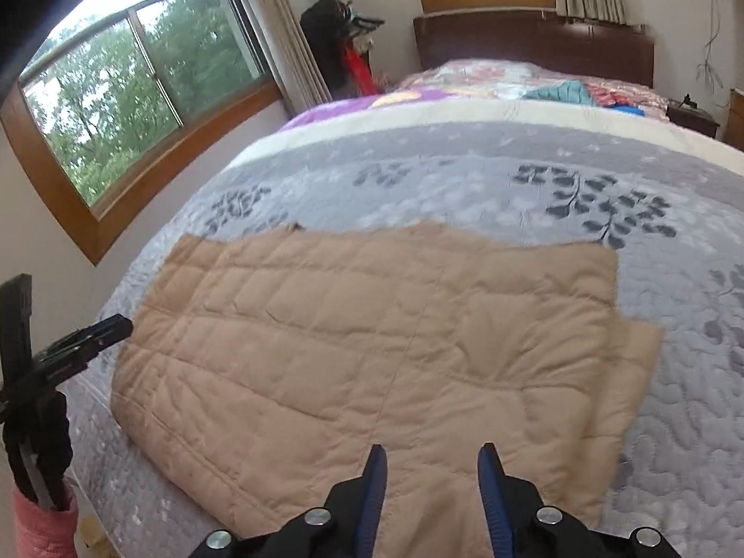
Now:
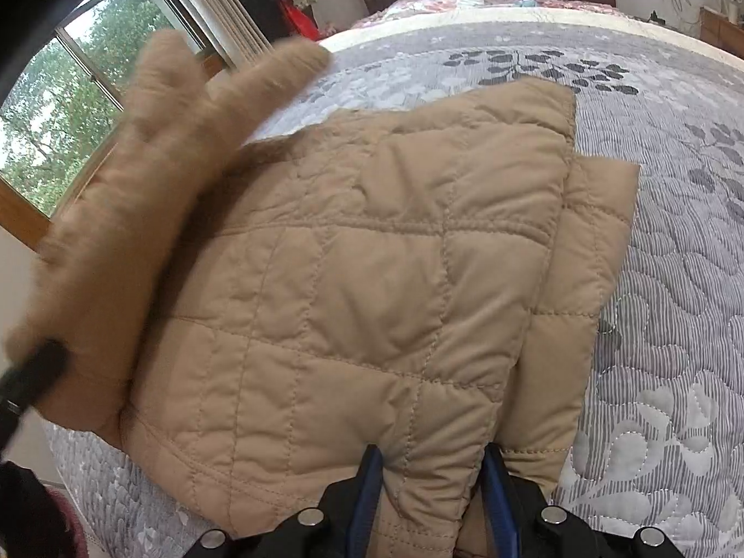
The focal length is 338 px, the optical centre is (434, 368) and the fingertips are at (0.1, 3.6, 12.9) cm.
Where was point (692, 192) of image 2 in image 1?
[704, 346]
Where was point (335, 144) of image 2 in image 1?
[430, 277]
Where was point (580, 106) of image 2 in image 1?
[627, 252]
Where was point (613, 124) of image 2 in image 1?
[652, 273]
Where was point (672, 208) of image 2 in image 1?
[685, 361]
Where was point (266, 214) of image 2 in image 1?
[378, 340]
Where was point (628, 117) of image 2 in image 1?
[665, 265]
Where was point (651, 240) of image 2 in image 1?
[665, 391]
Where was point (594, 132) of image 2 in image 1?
[636, 283]
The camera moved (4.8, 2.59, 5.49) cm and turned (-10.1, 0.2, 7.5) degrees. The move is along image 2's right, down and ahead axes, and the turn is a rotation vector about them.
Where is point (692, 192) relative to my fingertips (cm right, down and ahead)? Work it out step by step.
In image 1: (704, 346)
Lens distortion: too large to triangulate
Estimated depth ~ 13.5 cm
Right of the camera ~ 15.3 cm
Down from the camera ~ -10.4 cm
From the fingertips = (right, down, depth) - fingertips = (15.3, -10.4, 13.5) - (0.1, 3.6, 12.9) = (15.2, -14.0, 0.6) cm
Is that point where the fingertips would close? no
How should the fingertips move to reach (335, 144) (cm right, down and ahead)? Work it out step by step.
In image 1: (430, 277)
Lens distortion: too large to triangulate
Estimated depth ~ 14.5 cm
Right of the camera ~ -5.3 cm
Down from the camera ~ -11.9 cm
From the fingertips = (right, down, depth) - fingertips = (-5.3, -11.9, 14.5) - (0.1, 3.6, 12.9) = (-5.4, -15.5, 1.6) cm
Is that point where the fingertips would close? no
